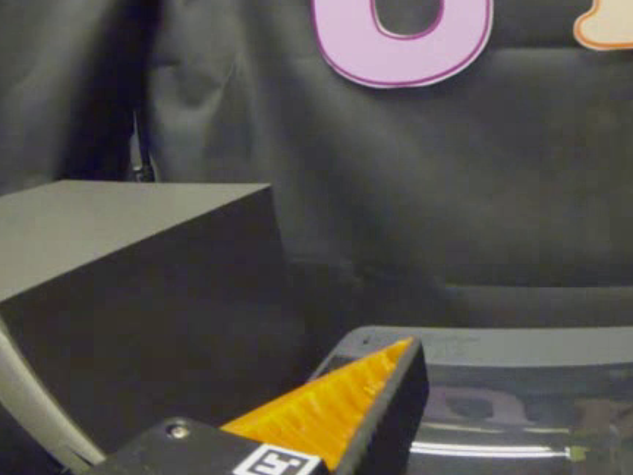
From the camera, how far is the point at column 437, row 197 in cm? Round it. Don't use digits.
Answer: Twenty-seven centimetres
Which is nearer in depth, the point at column 582, row 179 or the point at column 138, row 145?
Answer: The point at column 582, row 179
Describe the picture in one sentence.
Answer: A black and orange gripper finger points towards a grey-rimmed, shiny container, with a dark box to the left and a black cloth backdrop bearing pastel cutouts behind.
Range to the point at column 390, row 380 in cm? Round it. Don't use digits.
Answer: Thirteen centimetres
Along the viewing direction, how far away is the black cloth wall at column 569, row 194 in cm? Round it. Don't use digits.
Answer: Twenty-three centimetres
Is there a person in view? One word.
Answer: No
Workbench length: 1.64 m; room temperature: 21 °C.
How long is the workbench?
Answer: The workbench is 1.64 m long.
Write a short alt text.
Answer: A robot gripper's view of a dark box and a shiny container before a black backdrop.
